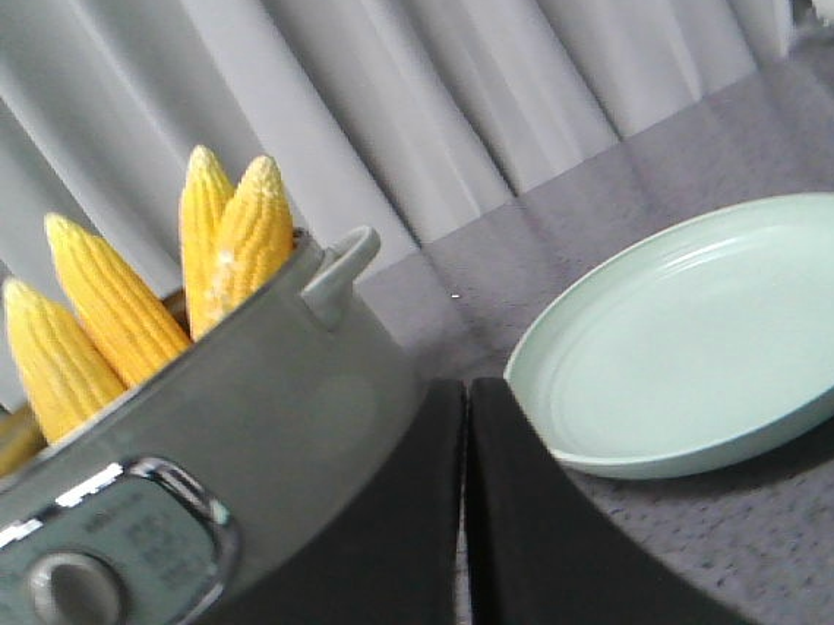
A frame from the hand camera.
Seen from the wrist camera, if the gripper carried a box over to the cooker at (250, 419), which way would the gripper move, right or left?
left
To move the green plate at (730, 331) toward the frame edge it is already nearest, should the wrist yaw left or right?
left
Which direction, right or left, would the cooker at (250, 419) travel in this view if relocated to the gripper's other side?
right
